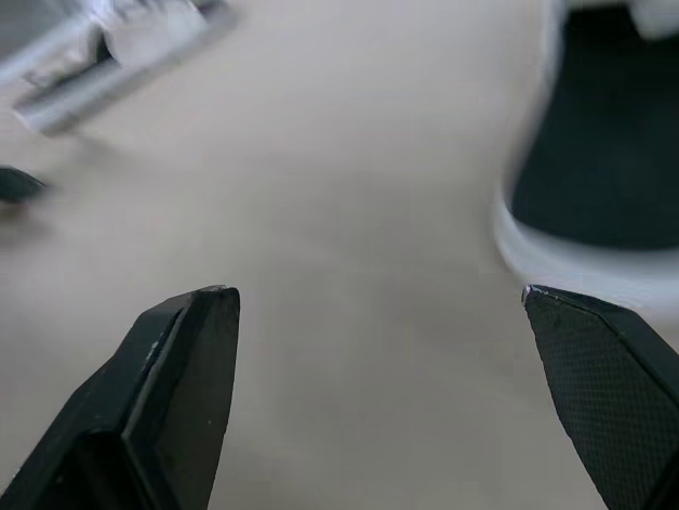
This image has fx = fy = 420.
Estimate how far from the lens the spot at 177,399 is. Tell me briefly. The spot at 177,399 is at a depth of 6.1 cm.
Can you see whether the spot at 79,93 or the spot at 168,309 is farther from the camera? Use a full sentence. Between the spot at 168,309 and the spot at 79,93, the one that lies farther from the camera is the spot at 79,93.
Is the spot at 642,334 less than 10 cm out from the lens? Yes
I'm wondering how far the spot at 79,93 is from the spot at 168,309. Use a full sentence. The estimated distance from the spot at 79,93 to the spot at 168,309 is 49.3 cm.
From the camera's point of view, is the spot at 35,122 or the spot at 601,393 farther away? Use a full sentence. Between the spot at 601,393 and the spot at 35,122, the one lying at greater depth is the spot at 35,122.
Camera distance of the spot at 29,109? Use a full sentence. The z-distance from the camera to the spot at 29,109 is 45.2 cm.
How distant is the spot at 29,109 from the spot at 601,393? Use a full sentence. The distance from the spot at 601,393 to the spot at 29,109 is 56.7 cm.
